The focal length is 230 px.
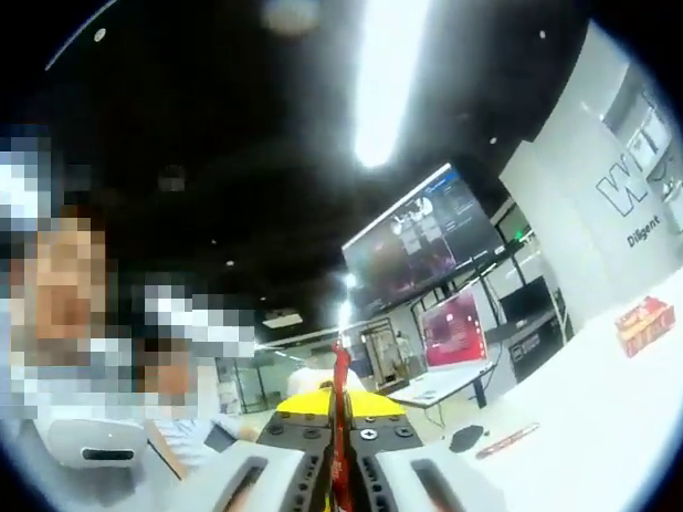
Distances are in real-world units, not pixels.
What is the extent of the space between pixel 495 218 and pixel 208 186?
167.72 inches

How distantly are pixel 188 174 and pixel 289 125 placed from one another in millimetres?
997

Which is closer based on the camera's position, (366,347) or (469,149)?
(469,149)

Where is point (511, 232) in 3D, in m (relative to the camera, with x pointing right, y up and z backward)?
(2.862, 0.466, -3.202)

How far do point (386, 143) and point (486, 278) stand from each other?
3562 mm

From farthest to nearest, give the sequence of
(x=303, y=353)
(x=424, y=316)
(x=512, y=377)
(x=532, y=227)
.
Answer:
(x=303, y=353) > (x=532, y=227) > (x=512, y=377) > (x=424, y=316)

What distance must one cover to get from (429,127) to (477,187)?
4.587ft

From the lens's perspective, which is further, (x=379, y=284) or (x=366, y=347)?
(x=366, y=347)

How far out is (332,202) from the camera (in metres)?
2.60

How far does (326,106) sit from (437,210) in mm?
1386

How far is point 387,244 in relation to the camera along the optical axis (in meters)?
0.89

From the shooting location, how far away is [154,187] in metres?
1.62

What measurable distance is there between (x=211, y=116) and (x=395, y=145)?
1629 mm

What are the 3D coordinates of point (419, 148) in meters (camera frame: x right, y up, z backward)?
(0.778, 1.097, -2.100)

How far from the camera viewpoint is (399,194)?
2.67 metres

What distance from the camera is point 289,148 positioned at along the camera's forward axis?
6.092 feet

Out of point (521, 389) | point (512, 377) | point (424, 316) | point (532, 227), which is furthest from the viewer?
point (532, 227)

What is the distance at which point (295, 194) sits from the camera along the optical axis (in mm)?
2359

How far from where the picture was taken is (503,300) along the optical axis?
3244 millimetres

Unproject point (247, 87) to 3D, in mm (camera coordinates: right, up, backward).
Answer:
(-656, 1218, -1249)

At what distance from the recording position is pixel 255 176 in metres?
2.02

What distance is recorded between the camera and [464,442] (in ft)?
1.09

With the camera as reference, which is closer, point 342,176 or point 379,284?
point 379,284
